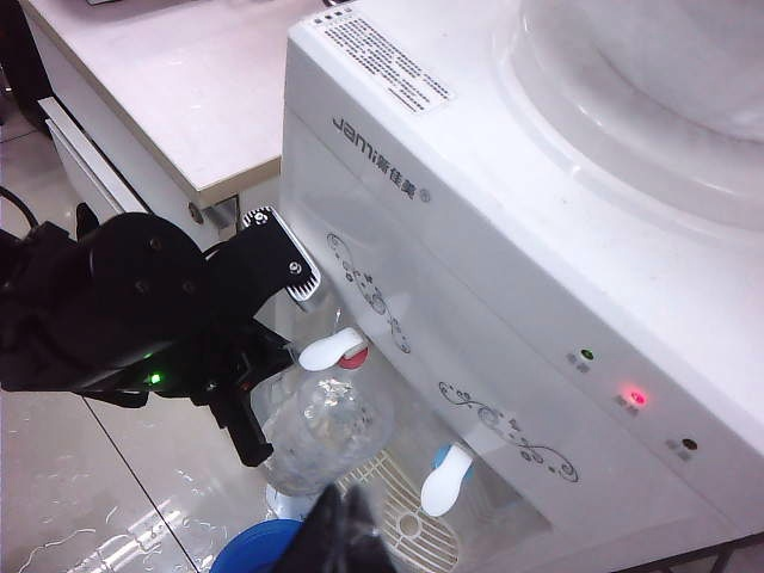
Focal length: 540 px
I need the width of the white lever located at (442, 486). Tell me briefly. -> 1.8 cm or so.
